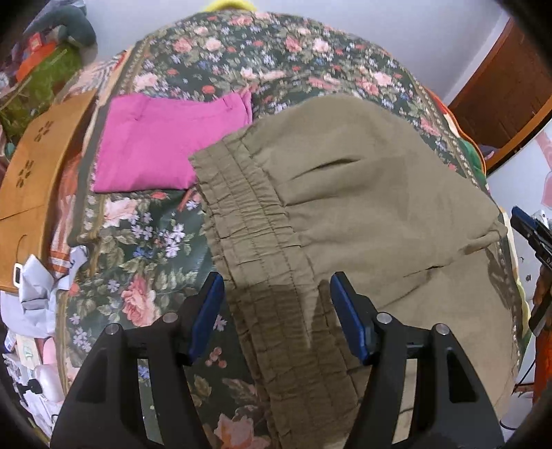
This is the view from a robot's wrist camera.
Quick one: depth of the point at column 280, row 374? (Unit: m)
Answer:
I'd estimate 0.105m.
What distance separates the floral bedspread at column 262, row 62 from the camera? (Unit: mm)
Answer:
Maybe 367mm.
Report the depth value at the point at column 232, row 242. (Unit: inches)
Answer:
Close to 5.5in.
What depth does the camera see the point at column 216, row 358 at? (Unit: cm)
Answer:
11.8cm, roughly.
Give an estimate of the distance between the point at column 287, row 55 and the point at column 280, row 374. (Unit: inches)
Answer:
Straight line: 22.0in.
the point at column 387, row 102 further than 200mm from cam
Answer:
Yes.
